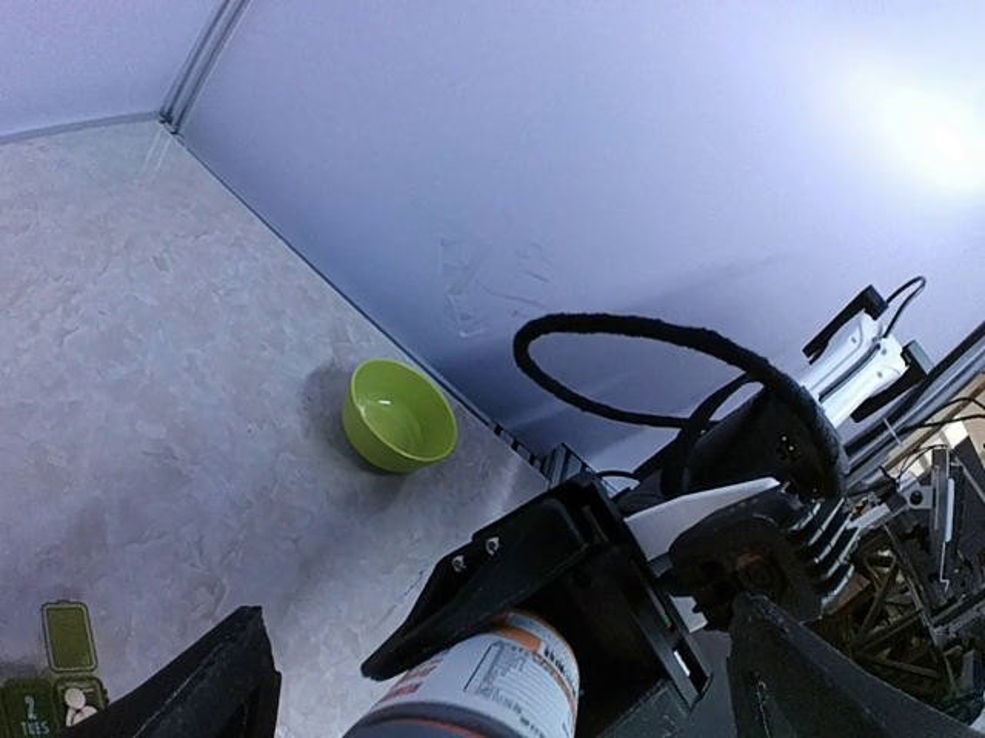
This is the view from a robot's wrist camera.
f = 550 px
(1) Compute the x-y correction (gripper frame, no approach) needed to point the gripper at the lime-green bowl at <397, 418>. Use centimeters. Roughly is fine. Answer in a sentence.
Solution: To center the lime-green bowl at <397, 418> on the tool axis, the gripper moves 9 centimetres left and 18 centimetres down.
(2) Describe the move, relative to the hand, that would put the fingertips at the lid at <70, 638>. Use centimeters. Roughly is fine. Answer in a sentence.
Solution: Your fingertips get to the lid at <70, 638> if you move the hand 23 centimetres left, 13 centimetres down and 6 centimetres forward.
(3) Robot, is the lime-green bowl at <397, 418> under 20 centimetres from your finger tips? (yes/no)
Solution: no
